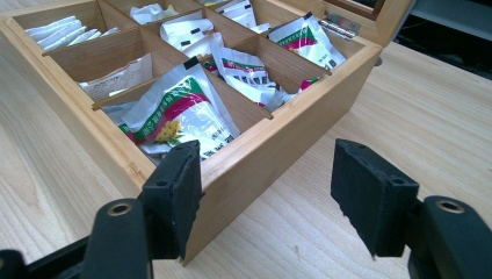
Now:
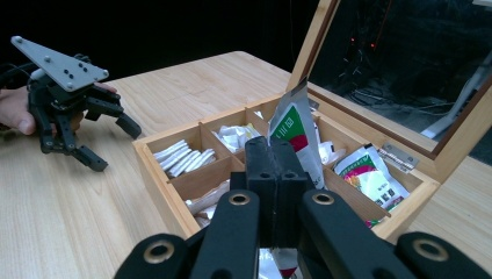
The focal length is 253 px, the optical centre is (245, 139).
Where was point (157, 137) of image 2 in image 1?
[31, 10]
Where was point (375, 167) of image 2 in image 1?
[316, 41]
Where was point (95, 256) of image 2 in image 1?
out of view
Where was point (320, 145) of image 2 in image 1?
[256, 28]
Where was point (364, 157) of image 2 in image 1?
[304, 29]
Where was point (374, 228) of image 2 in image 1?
[312, 85]
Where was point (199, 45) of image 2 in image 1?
out of view
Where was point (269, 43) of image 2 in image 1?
out of view
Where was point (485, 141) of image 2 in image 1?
hidden
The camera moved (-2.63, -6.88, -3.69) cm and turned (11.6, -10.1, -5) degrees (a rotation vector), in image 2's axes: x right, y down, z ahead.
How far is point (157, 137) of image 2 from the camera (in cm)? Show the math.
Same point in image 1: (31, 10)
Lens distortion: small
Corrected for the turn = (31, 10) rotated by (-11.6, 10.1, 5) degrees = (118, 67)
Disparity in y = 67 − 137 = -70 px
Pixels from centre = 67 − 139 = -72 px
Depth = (focal length × move down − pixels from centre × move ahead) ÷ disparity = (253 × (-6.88) − (-72) × (-3.69)) ÷ (-70) = (-1740.64 − 265.68) ÷ (-70) = -2006.32 ÷ (-70) = 28.7 cm
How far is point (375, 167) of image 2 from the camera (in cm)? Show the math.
Same point in image 1: (316, 41)
Lens distortion: small
Corrected for the turn = (316, 41) rotated by (-11.6, 10.1, 5) degrees = (368, 100)
Disparity in y = 100 − 167 = -67 px
Pixels from centre = 100 − 139 = -39 px
Depth = (focal length × move down − pixels from centre × move ahead) ÷ disparity = (253 × (-6.88) − (-39) × (-3.69)) ÷ (-67) = (-1740.64 − 143.91) ÷ (-67) = -1884.55 ÷ (-67) = 28.1 cm
